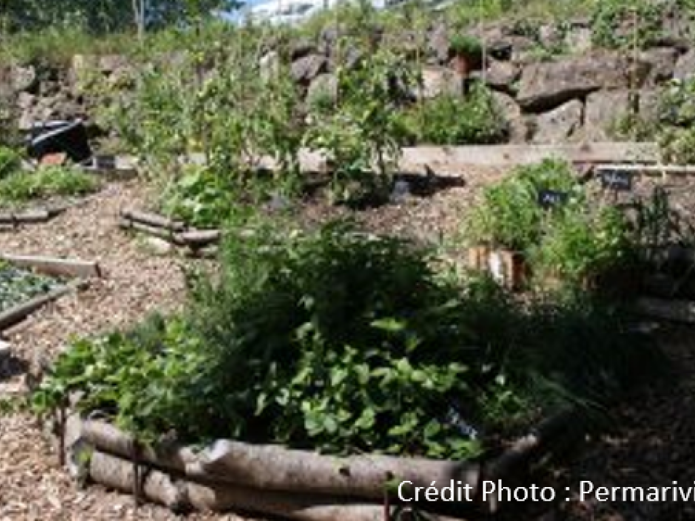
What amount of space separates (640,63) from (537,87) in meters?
1.06

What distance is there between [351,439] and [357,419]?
2.9 inches

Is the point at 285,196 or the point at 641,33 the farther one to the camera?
the point at 641,33

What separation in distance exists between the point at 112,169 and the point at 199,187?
3271mm

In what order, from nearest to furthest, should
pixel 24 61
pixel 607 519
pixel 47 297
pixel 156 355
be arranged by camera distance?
1. pixel 607 519
2. pixel 156 355
3. pixel 47 297
4. pixel 24 61

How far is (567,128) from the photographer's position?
34.5ft

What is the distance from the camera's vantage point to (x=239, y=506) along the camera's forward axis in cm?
394

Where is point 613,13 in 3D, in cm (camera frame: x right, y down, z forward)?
(259, -240, 1061)

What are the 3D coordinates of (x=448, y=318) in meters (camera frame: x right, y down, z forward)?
(0.39, 0.22, 4.14)

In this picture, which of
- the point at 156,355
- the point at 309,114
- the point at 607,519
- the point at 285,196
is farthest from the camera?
the point at 309,114

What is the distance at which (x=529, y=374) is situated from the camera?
403cm

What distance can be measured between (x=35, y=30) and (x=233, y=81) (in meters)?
11.7

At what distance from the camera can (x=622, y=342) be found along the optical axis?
4.48m

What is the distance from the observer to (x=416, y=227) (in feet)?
25.3

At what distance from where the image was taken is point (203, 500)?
13.2 feet

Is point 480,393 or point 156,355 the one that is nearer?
point 480,393

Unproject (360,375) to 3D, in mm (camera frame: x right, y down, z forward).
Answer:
(47, 405, 3846)

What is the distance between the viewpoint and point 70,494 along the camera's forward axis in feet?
14.3

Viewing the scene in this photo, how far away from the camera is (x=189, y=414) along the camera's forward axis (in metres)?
4.03

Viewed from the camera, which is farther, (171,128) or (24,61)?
(24,61)

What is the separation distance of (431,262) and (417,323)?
1.17 meters

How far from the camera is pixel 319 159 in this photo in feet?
30.7

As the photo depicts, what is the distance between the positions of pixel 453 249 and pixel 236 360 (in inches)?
105
